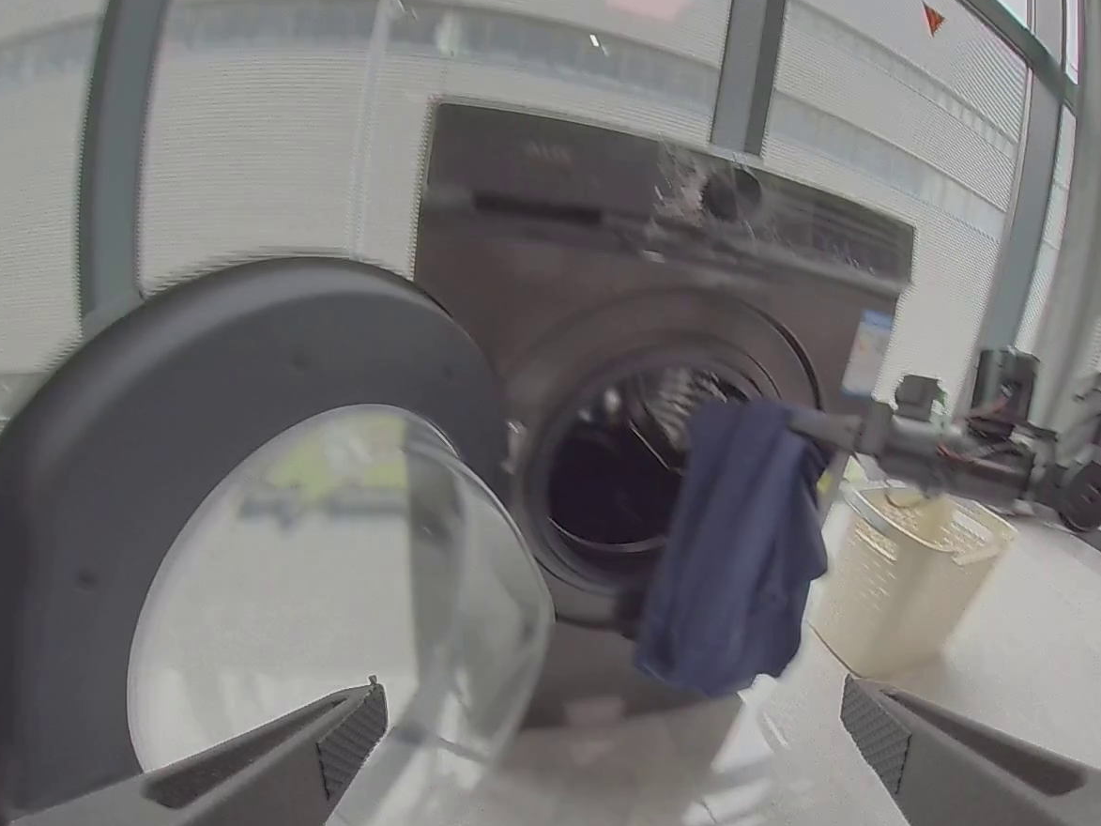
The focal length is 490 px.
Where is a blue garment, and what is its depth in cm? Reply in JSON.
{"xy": [739, 567], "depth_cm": 44.3}
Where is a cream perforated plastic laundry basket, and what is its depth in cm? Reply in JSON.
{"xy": [914, 558], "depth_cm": 78.2}
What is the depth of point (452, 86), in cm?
93.9
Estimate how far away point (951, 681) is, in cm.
89.4
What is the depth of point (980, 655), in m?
0.98
